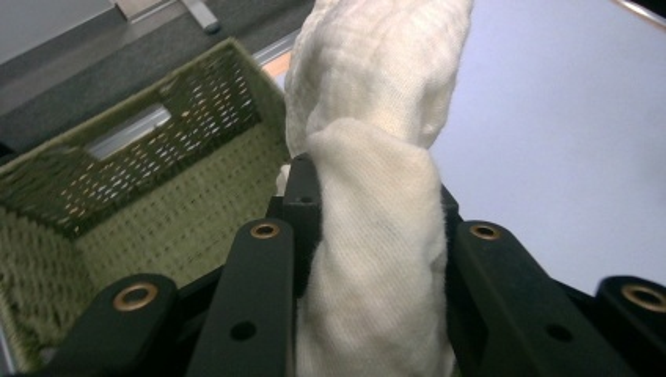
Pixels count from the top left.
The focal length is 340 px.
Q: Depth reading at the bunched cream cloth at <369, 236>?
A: I'd estimate 7.6 centimetres.
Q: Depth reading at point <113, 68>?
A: I'd estimate 132.0 centimetres.
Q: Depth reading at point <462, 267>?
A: I'd estimate 7.2 centimetres.
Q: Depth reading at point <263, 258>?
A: I'd estimate 6.7 centimetres.
